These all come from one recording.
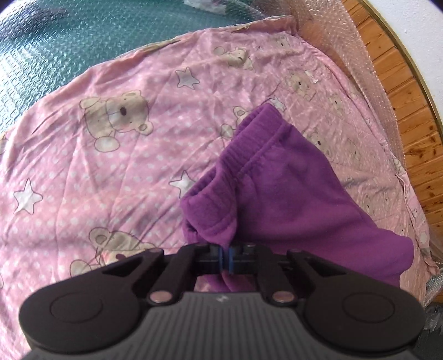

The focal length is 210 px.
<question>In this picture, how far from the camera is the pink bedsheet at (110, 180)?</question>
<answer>Roughly 14.1 cm</answer>
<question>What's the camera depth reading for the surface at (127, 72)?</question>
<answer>Roughly 17.0 cm</answer>
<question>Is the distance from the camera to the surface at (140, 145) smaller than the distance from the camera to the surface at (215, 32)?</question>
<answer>Yep</answer>
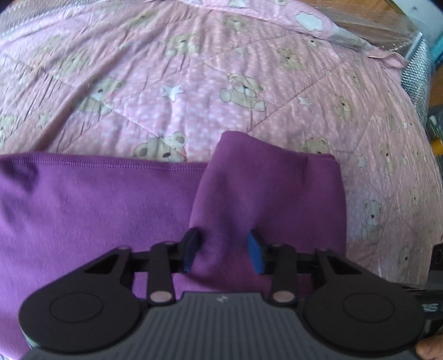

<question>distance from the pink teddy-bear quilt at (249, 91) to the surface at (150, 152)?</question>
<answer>Roughly 14.3 cm</answer>
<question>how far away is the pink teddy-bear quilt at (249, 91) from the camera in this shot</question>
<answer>Roughly 23.7 cm</answer>
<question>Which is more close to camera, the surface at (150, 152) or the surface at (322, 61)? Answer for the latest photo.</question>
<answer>The surface at (150, 152)</answer>
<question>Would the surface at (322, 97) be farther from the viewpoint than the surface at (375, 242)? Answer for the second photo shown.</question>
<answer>Yep</answer>
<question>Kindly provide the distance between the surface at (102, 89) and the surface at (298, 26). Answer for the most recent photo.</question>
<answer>Roughly 40.2 cm</answer>
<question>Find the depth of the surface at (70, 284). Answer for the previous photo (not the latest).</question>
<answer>Roughly 5.3 cm</answer>
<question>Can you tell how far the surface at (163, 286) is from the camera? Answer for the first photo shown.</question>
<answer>Roughly 6.3 cm</answer>
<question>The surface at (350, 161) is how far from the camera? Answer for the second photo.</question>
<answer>Roughly 24.6 cm</answer>
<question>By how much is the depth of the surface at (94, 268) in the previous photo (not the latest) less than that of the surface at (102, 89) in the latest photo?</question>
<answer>7.6 cm</answer>
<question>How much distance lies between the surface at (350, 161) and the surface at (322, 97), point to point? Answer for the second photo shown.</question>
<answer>Roughly 11.0 cm</answer>
